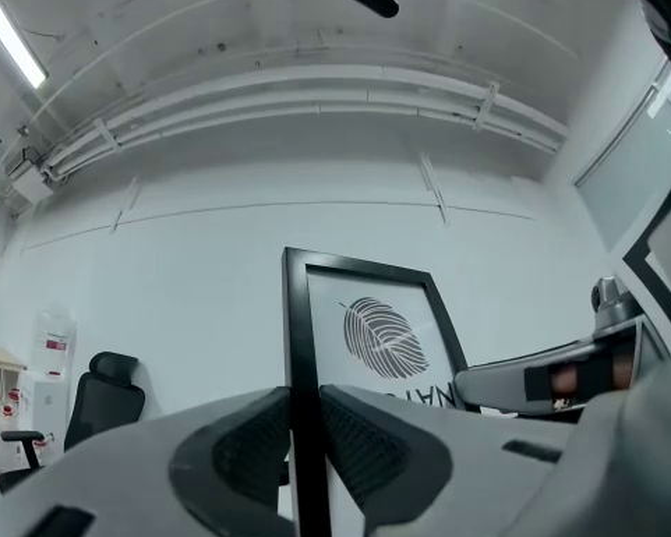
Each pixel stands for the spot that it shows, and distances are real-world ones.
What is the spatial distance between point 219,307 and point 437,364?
1.108 m

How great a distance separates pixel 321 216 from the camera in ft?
4.197

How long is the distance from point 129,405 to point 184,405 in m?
0.315

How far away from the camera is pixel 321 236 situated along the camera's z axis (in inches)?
47.95

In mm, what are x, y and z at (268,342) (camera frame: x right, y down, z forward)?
(-319, 361, 945)

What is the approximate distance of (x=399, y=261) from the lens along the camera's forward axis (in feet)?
3.833

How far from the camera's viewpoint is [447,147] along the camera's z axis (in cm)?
169.8

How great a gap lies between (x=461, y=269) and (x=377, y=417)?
1306 mm

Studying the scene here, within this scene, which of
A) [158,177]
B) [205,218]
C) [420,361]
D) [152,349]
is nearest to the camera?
[420,361]

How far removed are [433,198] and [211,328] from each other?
5.236ft

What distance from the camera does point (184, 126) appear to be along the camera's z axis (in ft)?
3.948

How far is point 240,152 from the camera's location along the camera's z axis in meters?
1.583

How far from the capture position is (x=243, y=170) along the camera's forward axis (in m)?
1.470

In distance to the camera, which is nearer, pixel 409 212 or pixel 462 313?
pixel 462 313

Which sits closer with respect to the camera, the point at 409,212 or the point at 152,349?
the point at 152,349

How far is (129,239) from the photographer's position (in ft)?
3.844

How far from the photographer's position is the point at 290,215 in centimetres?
127.7

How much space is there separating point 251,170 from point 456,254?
152.9cm

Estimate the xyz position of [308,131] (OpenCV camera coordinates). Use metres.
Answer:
(-0.202, -1.232, 1.718)

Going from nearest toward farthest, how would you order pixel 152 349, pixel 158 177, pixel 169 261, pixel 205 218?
pixel 152 349, pixel 169 261, pixel 205 218, pixel 158 177

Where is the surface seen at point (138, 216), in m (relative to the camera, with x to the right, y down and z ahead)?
(-1.588, -0.466, 1.268)

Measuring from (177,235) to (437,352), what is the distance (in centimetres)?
157.9

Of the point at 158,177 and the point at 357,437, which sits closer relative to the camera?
the point at 357,437
